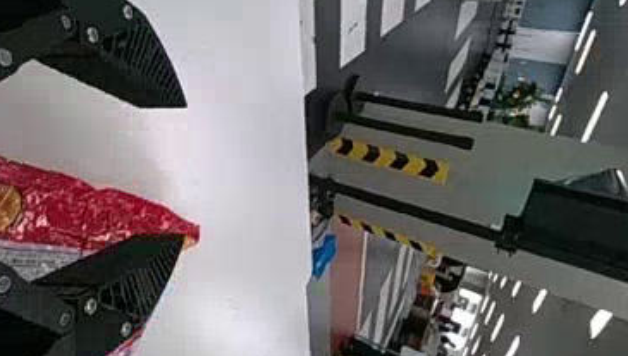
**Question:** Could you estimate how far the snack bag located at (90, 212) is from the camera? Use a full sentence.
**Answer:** Measured from the camera, the snack bag located at (90, 212) is 0.257 m away.

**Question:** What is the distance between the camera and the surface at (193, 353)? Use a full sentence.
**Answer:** From the viewpoint of this photo, the surface at (193, 353) is 0.448 m away.

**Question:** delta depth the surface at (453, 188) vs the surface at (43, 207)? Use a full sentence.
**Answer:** The front-to-back separation from the surface at (43, 207) back to the surface at (453, 188) is 2.098 m.

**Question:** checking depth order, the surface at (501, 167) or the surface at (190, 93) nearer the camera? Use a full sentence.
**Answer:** Of the surface at (501, 167) and the surface at (190, 93), the shallower in depth is the surface at (190, 93).

